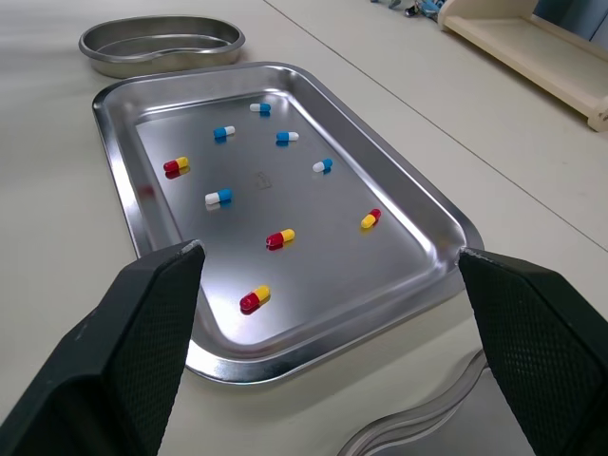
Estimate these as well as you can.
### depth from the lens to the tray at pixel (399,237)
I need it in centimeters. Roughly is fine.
Approximately 27 cm.

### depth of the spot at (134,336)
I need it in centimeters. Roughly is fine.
Approximately 6 cm.

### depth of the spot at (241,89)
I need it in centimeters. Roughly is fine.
Approximately 38 cm.

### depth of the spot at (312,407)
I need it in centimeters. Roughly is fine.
Approximately 18 cm.

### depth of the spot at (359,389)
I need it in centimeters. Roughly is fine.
Approximately 19 cm.

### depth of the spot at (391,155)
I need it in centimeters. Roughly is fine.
Approximately 30 cm.

